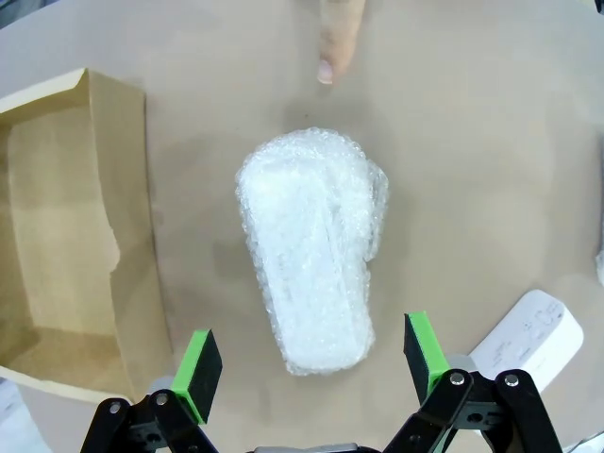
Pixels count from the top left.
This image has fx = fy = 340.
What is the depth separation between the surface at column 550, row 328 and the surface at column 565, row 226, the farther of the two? 4.9 centimetres.
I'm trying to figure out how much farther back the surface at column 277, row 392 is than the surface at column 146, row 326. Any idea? 5.4 centimetres.
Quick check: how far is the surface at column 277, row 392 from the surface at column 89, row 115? 31.4 centimetres.
